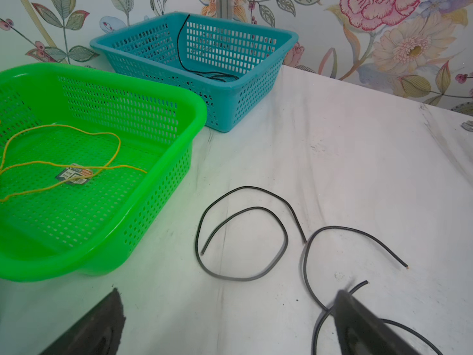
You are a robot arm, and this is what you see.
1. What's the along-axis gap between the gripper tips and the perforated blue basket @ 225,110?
0.295m from the fingertips.
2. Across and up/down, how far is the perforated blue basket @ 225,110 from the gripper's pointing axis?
Move the gripper 0.006m to the left and 0.026m up.
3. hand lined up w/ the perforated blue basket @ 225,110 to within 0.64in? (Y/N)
N
